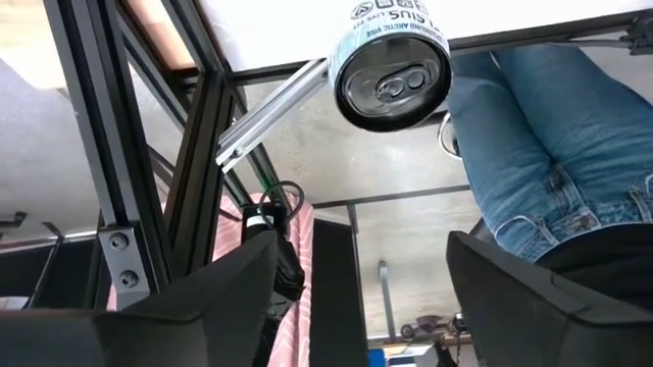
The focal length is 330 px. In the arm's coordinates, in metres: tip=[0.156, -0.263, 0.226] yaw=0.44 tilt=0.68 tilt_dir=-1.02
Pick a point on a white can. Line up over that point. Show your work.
White can: pixel (393, 63)
Going straight down, the gripper lands at: (336, 77)
Error right in the image ≈ 0.026 m
Error up in the image ≈ 0.006 m
Image right, in the arm's axes = (cos(yaw), sin(yaw)) = (cos(0.44), sin(0.44)) = (0.905, 0.426)
Image up, in the arm's axes = (-sin(yaw), cos(yaw)) = (-0.426, 0.905)
Move = error right × image right + error up × image up = 0.026 × (0.905, 0.426) + 0.006 × (-0.426, 0.905) = (0.021, 0.017) m
New position = tip + move = (0.156, -0.263) + (0.021, 0.017) = (0.177, -0.246) m
Length of the move = √(0.021² + 0.017²) = 0.027 m
Lined up before moving (within 0.02 m)? 0.027 ≥ 0.02, so no
